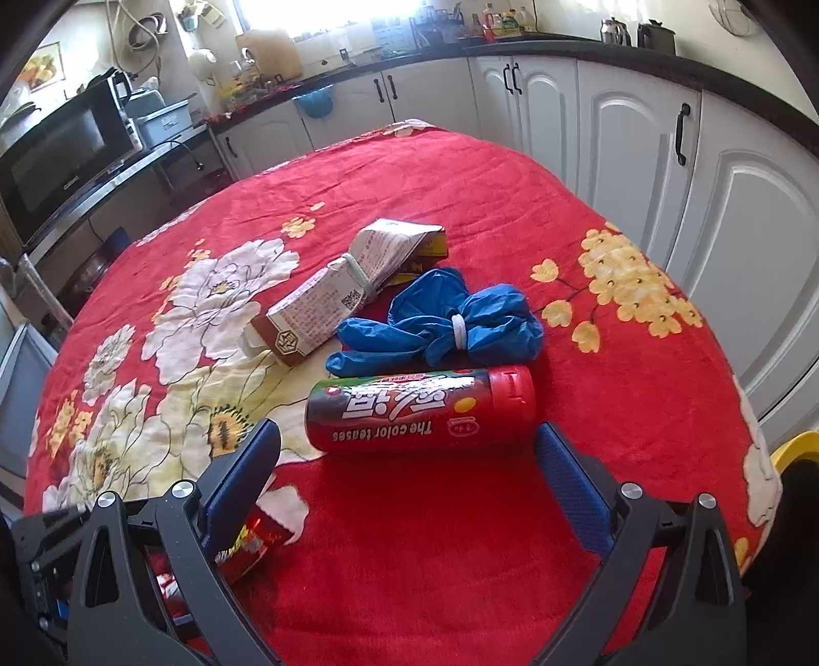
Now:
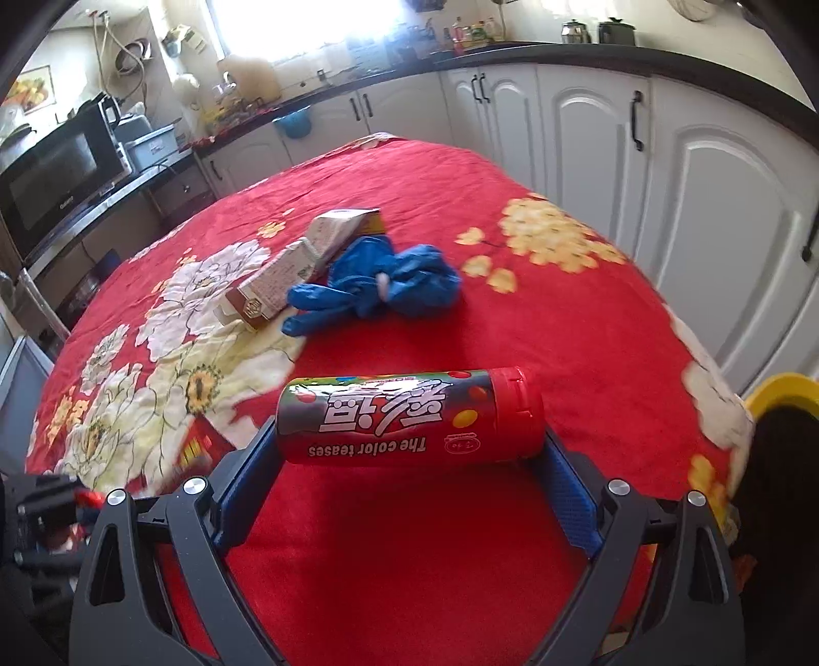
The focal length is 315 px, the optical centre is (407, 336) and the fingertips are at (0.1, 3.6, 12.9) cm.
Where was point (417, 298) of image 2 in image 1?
[504, 348]
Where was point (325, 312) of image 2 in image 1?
[385, 355]
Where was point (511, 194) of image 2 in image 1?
[586, 222]
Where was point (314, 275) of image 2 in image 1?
[362, 304]
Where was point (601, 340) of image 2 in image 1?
[681, 421]
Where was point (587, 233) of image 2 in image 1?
[669, 286]
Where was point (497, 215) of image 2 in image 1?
[574, 247]
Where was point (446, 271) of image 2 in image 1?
[530, 316]
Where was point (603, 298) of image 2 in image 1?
[685, 371]
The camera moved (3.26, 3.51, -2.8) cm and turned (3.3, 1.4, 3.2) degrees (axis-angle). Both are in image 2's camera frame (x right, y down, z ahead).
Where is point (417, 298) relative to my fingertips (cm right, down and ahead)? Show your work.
Match in image 1: (504, 348)
Lens distortion: small
With the camera's turn undone = (504, 348) rotated by (-3.3, -1.4, -3.2) degrees = (497, 361)
Disparity in x = 497 - 417 = 80 px
Pixels from centre = 497 - 407 = 90 px
Depth = (focal length · move right - pixels from centre · move ahead) / disparity = (315 · 3.26 - 90 · (-2.8)) / 80 = (1026.9 - (-252)) / 80 = 1278.9 / 80 = 16.0 cm
Right of the camera = (x - centre x) · depth / focal length = (417 - 407) · 16.0 / 315 = 0.5 cm
Down from the camera = (y - centre y) · depth / focal length = (298 - 336) · 16.0 / 315 = -1.9 cm
From the fingertips = (right, down, depth) - fingertips = (0.5, -1.9, 16.0) - (0.1, 3.6, 12.9) = (0.4, -5.5, 3.1) cm
Would closing now pinch that exact spot? no
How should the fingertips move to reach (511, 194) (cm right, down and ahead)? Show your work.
Match in image 1: (586, 222)
Lens distortion: too large to triangulate
Depth ≈ 21.7 cm
Right of the camera ≈ 8.1 cm
Down from the camera ≈ -11.0 cm
From the fingertips = (right, down, depth) - fingertips = (8.1, -11.0, 21.7) - (0.1, 3.6, 12.9) = (8.0, -14.6, 8.8) cm
Would closing now pinch that exact spot? no
